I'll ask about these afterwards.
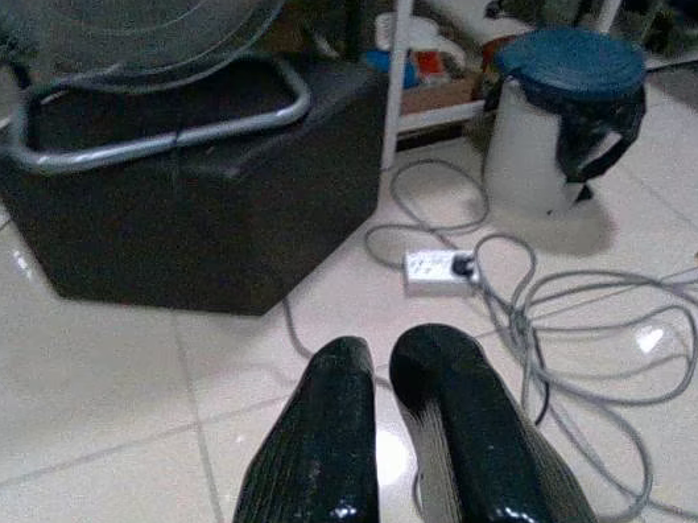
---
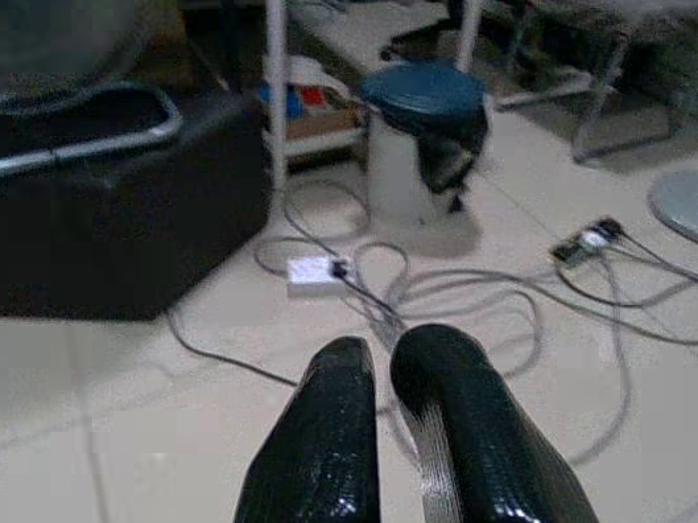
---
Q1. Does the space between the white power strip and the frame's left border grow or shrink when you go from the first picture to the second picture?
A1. shrink

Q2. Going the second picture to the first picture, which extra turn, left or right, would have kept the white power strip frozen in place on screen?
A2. right

